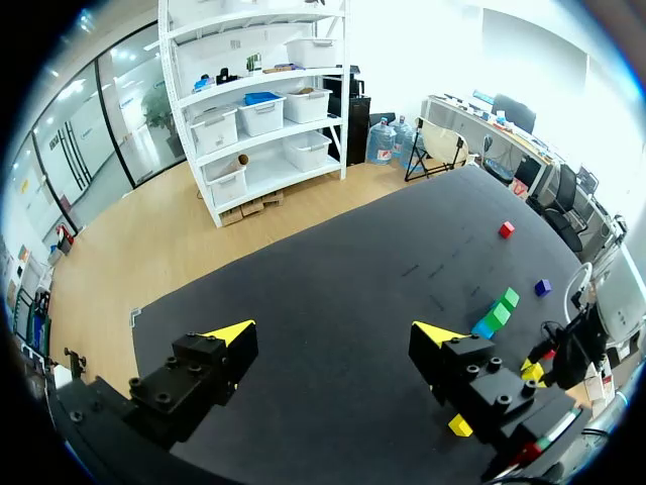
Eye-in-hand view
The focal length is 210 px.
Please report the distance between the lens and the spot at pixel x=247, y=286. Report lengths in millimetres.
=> ~338 millimetres
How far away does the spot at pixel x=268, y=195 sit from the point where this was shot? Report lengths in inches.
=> ~61.8 inches
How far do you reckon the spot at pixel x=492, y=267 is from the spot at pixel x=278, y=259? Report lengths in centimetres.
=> ~44.5 centimetres
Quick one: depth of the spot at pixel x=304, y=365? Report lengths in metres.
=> ~0.262 metres
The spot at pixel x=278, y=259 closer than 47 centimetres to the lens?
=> yes
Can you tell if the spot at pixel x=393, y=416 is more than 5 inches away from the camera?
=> yes
